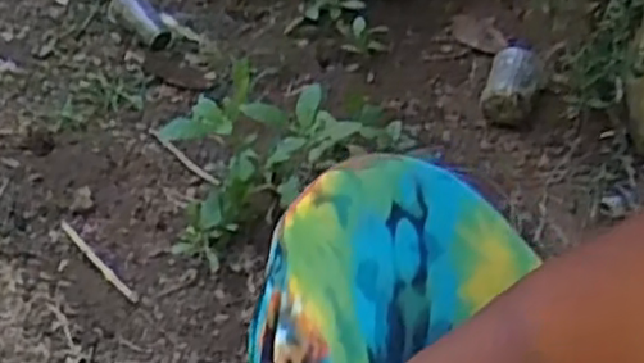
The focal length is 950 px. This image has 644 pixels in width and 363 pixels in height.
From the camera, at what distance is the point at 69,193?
42.48 inches

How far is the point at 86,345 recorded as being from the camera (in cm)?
92.6

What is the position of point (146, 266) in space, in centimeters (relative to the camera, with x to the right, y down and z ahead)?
(-18.8, 9.1, 101.3)

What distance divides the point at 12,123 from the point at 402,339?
815 mm

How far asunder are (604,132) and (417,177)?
65.2 centimetres

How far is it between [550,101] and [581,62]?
11.7 centimetres

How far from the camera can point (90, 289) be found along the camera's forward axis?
98.5cm

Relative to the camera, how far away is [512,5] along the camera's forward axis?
3.926 feet

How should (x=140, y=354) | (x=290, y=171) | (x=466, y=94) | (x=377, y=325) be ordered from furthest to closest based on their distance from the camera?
(x=466, y=94) > (x=290, y=171) > (x=140, y=354) > (x=377, y=325)

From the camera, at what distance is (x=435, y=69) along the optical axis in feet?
3.869

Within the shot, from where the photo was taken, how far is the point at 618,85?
105.0cm

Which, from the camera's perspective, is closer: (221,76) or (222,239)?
(222,239)

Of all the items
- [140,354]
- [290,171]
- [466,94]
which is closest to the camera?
[140,354]

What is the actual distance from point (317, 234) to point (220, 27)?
0.844 m

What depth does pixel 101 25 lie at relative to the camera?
1294mm

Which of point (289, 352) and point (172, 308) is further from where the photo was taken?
point (172, 308)

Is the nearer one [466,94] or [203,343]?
[203,343]

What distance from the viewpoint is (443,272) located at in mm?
482

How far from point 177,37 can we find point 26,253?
402mm

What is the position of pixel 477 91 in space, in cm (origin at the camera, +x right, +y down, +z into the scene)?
(18.7, -10.8, 114.5)

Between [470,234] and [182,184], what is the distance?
65.4 cm

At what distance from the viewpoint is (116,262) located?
101.2 cm

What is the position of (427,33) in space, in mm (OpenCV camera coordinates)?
(133, -186, 1205)
